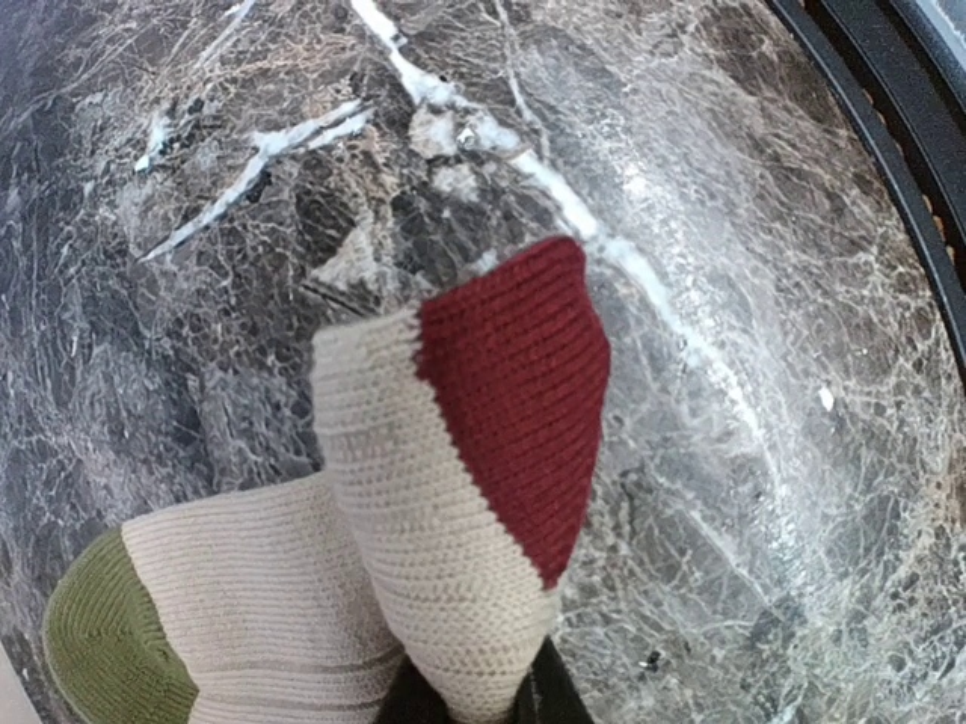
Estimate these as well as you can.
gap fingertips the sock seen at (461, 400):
5.8 cm.
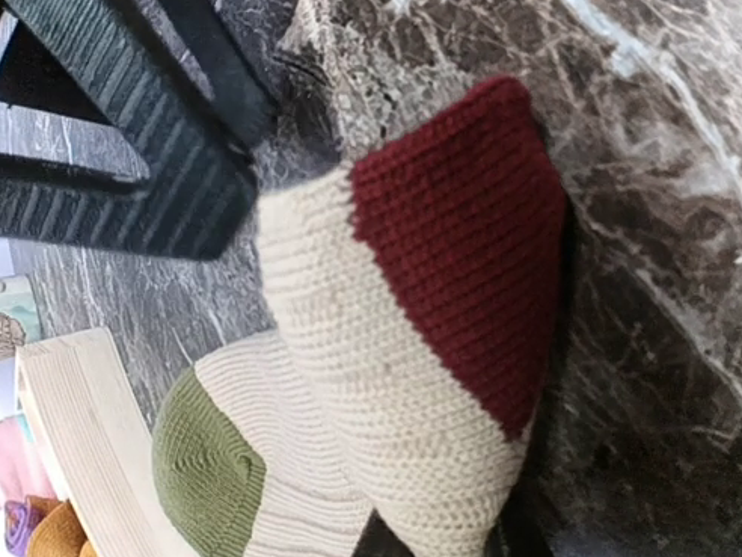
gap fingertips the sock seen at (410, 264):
5.7 cm.
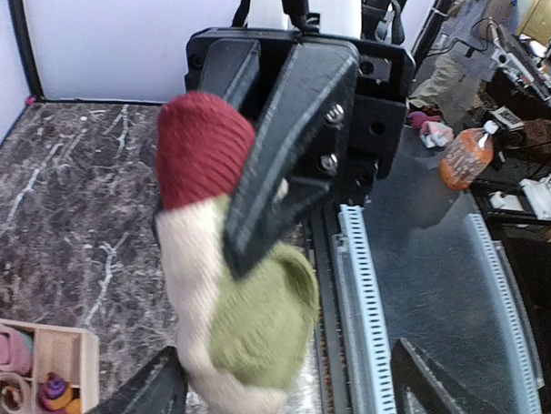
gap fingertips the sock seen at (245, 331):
2.6 cm.
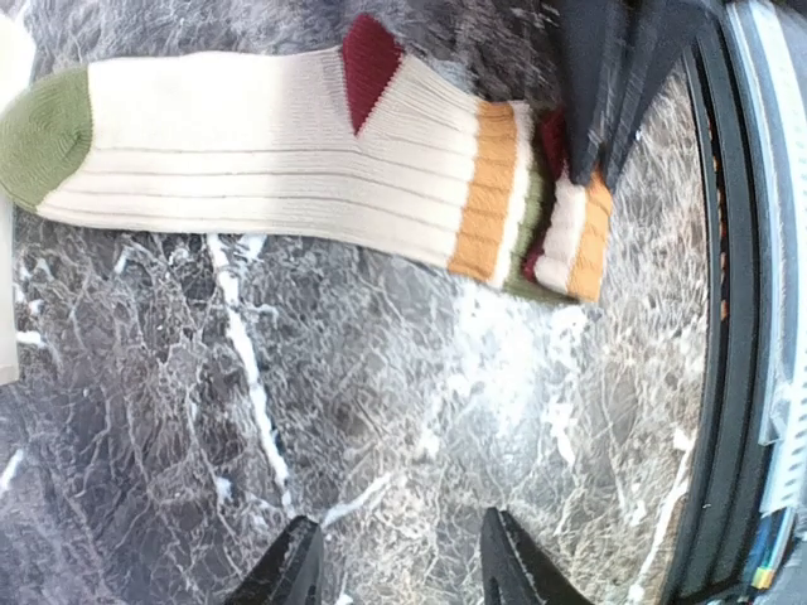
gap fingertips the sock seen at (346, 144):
12.9 cm.
